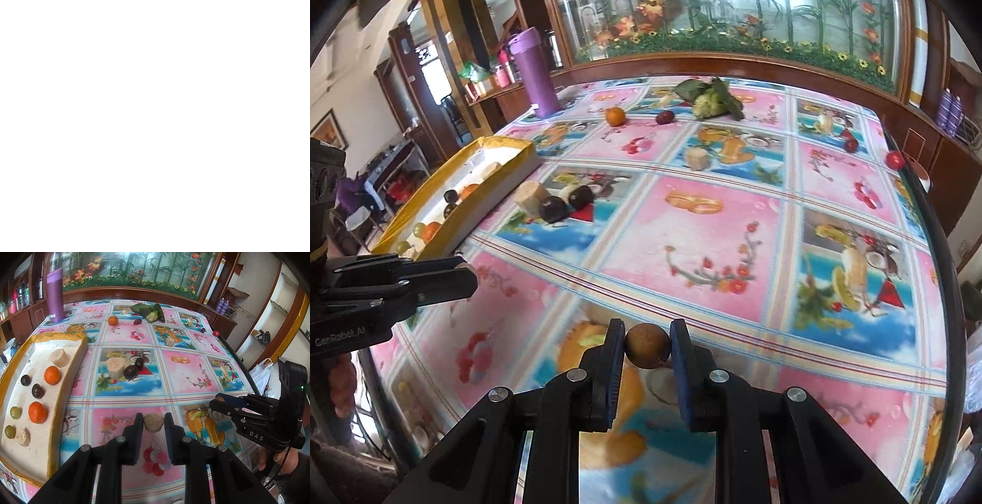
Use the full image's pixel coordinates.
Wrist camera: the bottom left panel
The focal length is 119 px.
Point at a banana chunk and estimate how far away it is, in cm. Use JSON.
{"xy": [115, 368], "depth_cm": 18.7}
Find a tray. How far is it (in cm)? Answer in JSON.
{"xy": [56, 407], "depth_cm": 11.7}
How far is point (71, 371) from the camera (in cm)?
15.9
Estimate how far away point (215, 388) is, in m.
0.257
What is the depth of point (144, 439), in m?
0.160
